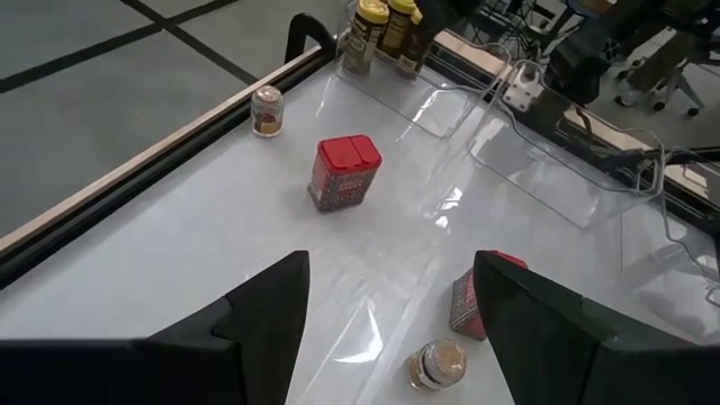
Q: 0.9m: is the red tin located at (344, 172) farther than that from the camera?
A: no
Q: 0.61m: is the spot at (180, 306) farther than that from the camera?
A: no
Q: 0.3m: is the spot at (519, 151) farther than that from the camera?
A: yes
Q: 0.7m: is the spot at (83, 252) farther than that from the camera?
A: no
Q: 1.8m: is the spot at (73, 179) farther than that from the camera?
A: no
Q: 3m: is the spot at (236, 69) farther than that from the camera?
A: no
